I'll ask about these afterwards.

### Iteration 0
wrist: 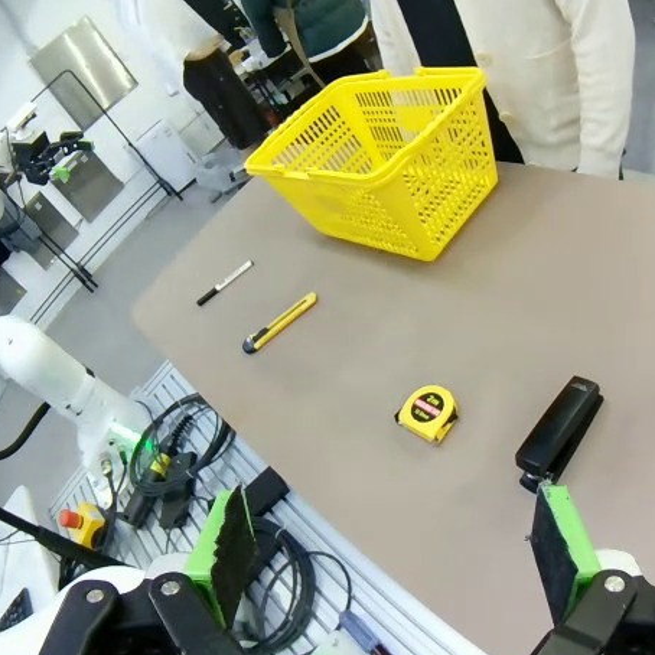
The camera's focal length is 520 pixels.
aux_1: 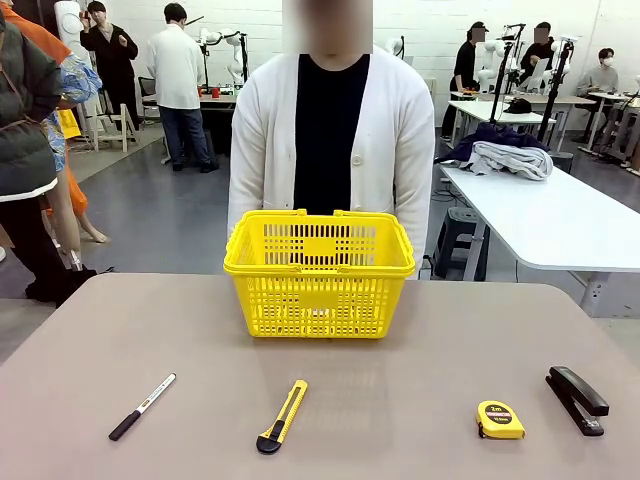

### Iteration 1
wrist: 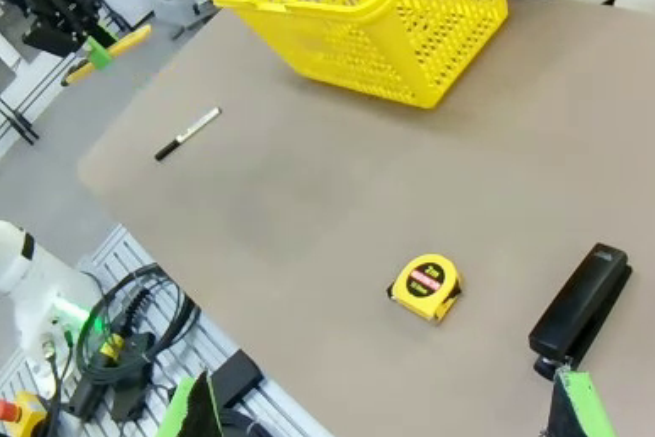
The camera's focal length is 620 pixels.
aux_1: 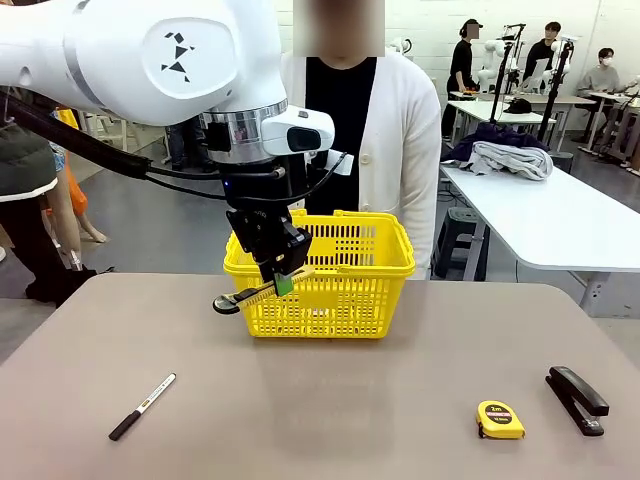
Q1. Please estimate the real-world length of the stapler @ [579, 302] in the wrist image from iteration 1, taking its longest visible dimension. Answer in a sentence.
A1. The object referred to as the stapler @ [579, 302] in the wrist image from iteration 1 is roughly 121 mm long.

